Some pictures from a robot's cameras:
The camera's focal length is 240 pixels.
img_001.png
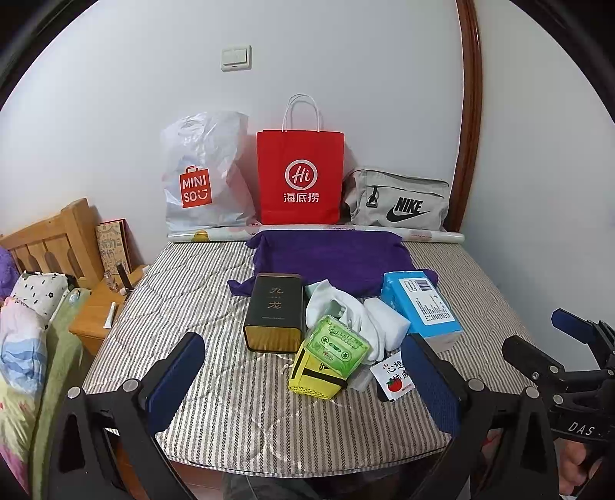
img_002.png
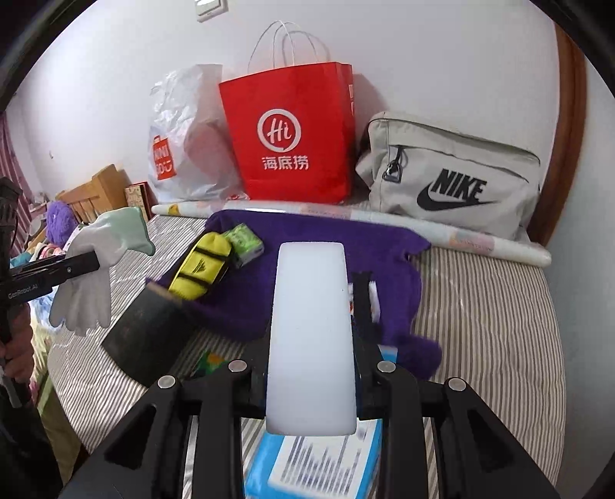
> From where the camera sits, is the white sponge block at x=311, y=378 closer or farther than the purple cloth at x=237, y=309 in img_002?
closer
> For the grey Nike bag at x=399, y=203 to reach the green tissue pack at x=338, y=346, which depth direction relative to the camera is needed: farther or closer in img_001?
closer
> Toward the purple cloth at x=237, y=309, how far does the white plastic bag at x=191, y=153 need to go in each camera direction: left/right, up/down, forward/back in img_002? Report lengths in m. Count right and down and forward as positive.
[0.147, 0.281, -0.099]
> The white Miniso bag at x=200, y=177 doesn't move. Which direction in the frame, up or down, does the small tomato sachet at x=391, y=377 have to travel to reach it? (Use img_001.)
up
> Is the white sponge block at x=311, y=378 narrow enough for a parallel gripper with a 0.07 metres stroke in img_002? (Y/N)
Y
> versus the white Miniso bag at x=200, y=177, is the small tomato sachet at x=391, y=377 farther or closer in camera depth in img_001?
closer
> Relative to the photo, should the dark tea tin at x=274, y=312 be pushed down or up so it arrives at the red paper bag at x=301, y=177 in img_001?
up
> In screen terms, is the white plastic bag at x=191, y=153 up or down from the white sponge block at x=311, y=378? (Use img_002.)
up
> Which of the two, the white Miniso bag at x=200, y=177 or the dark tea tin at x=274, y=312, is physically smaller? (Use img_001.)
dark tea tin
